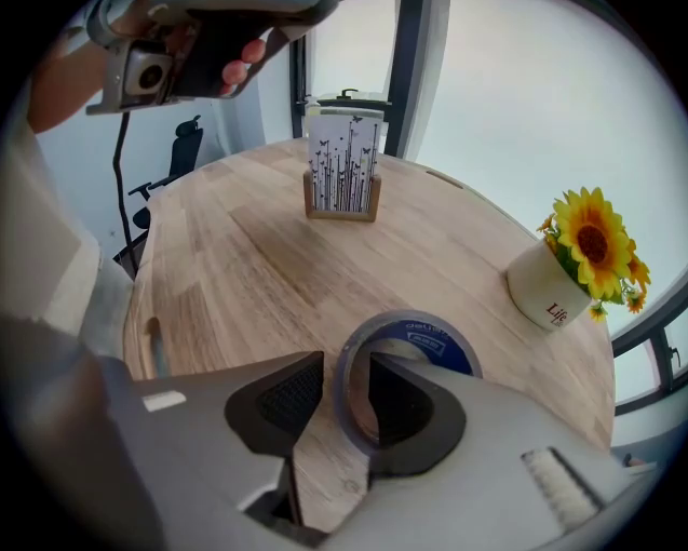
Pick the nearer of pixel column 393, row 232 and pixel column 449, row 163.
pixel column 393, row 232
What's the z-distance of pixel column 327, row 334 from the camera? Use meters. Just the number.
0.135
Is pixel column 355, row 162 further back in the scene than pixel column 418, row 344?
yes
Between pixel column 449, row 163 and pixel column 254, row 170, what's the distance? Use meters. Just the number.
0.828
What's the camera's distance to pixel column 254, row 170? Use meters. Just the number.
0.360
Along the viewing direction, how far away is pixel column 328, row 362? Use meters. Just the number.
0.122
